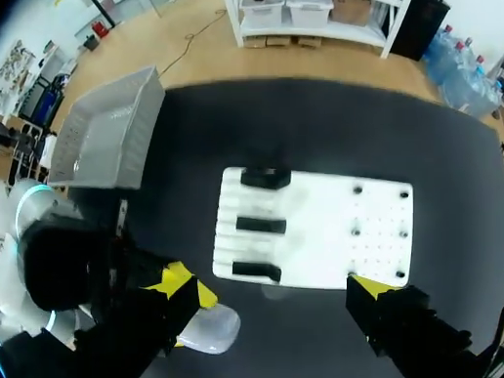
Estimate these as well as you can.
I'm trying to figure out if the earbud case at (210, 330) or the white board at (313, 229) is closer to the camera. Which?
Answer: earbud case
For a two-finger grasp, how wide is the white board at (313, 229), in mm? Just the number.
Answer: 164
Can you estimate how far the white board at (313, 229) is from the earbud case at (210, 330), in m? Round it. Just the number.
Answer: 0.20
